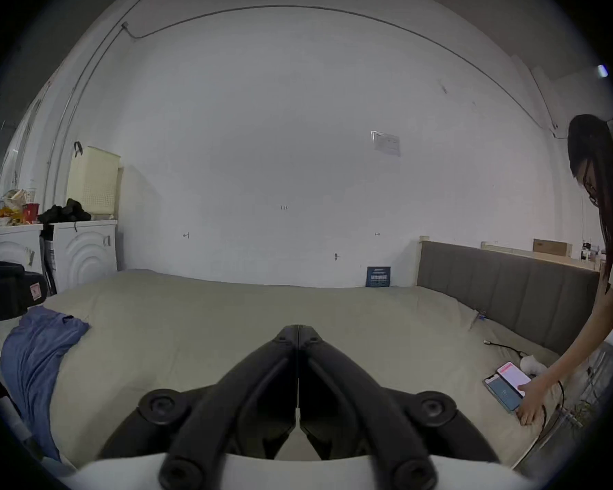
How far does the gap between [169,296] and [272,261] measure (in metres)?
0.63

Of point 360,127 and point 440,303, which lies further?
point 360,127

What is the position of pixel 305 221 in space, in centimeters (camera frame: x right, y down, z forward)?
(-0.5, -14.1, 117.7)

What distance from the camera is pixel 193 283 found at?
99.5 centimetres

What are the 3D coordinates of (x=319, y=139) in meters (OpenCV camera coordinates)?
(0.083, -0.676, 1.133)

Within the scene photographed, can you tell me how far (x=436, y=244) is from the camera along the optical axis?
102.7 centimetres

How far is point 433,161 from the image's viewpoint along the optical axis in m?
1.21

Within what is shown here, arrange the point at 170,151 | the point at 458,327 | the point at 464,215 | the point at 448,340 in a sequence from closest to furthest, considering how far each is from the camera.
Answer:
the point at 448,340 < the point at 458,327 < the point at 170,151 < the point at 464,215

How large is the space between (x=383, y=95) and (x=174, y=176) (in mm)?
1635

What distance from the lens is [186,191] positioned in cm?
109.5

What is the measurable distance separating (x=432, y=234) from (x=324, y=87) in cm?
132.8

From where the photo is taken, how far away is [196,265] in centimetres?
114.5

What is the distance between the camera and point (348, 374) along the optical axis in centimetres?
6.3

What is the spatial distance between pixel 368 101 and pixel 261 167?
923 millimetres

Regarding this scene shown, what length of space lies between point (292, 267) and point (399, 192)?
2.858 feet

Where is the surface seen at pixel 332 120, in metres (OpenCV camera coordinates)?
(0.175, -0.828, 1.124)

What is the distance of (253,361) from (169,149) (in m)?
1.54

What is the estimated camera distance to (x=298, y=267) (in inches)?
47.20

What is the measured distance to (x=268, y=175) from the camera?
113.2 cm

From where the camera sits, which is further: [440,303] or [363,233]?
[363,233]

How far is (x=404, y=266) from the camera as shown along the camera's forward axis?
1.26 metres

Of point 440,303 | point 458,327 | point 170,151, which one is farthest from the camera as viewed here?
point 170,151

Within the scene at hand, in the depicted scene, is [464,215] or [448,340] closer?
[448,340]
